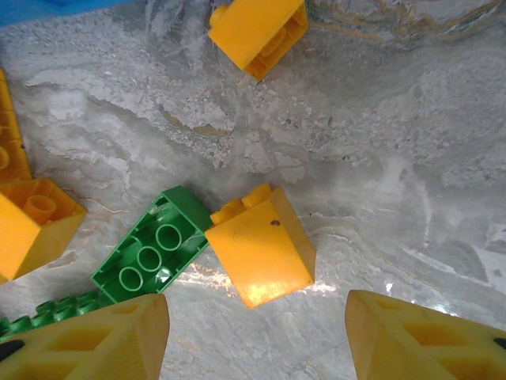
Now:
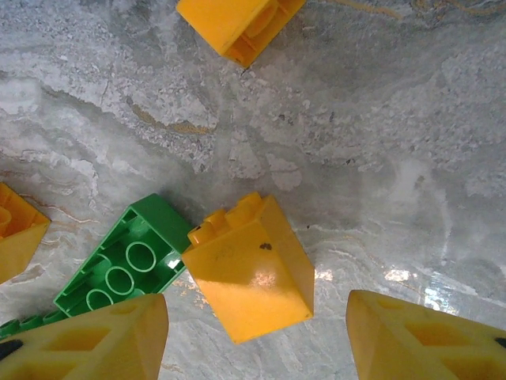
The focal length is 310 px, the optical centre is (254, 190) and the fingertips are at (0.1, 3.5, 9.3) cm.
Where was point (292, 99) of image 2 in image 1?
[296, 106]
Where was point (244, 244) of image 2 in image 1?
[257, 221]
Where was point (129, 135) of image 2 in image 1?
[159, 137]
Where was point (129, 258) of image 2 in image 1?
[158, 239]
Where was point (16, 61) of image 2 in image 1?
[68, 76]
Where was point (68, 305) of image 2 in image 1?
[103, 282]
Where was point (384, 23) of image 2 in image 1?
[371, 46]
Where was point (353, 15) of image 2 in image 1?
[346, 39]
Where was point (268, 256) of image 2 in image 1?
[277, 231]
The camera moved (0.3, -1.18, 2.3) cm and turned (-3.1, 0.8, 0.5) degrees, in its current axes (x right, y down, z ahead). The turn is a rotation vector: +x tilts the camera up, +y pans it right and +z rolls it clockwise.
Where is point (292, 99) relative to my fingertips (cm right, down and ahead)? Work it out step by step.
In image 1: (296, 106)
Lens distortion: small
Without the rotation = (296, 106) rotated by (3.1, -0.8, -0.5) degrees = (291, 88)
Parallax in y = 88 - 99 = -11 px
Pixels from centre = 88 - 190 = -102 px
Depth = (focal length * move down - pixels from centre * move ahead) / parallax = (310 * (-1.18) - (-102) * 2.3) / (-11) = (-365.8 - (-234.6)) / (-11) = -131.2 / (-11) = 11.9 cm
Right of the camera = (x - centre x) * depth / focal length = (292 - 254) * 11.9 / 310 = 1.5 cm
Down from the camera = (y - centre y) * depth / focal length = (99 - 190) * 11.9 / 310 = -3.5 cm
Offset = (right, down, depth) - fingertips = (1.5, -3.5, 11.9) - (0.1, 3.5, 9.3) = (1.4, -7.0, 2.6) cm
Is that point where the fingertips would close? no
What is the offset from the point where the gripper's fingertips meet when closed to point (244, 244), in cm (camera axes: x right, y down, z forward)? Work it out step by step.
In image 1: (257, 221)
Lens distortion: small
Without the rotation = (257, 221) rotated by (3.1, -0.8, -0.5) degrees = (253, 204)
Parallax in y = 204 - 244 = -40 px
Pixels from centre = 204 - 190 = 14 px
Depth = (focal length * move down - pixels from centre * move ahead) / parallax = (310 * (-1.18) - 14 * 2.3) / (-40) = (-365.8 - 32.2) / (-40) = -398 / (-40) = 9.9 cm
Right of the camera = (x - centre x) * depth / focal length = (244 - 254) * 9.9 / 310 = -0.3 cm
Down from the camera = (y - centre y) * depth / focal length = (244 - 190) * 9.9 / 310 = 1.7 cm
Offset = (right, down, depth) - fingertips = (-0.3, 1.7, 9.9) - (0.1, 3.5, 9.3) = (-0.4, -1.8, 0.6) cm
Is that point where the fingertips would close? maybe
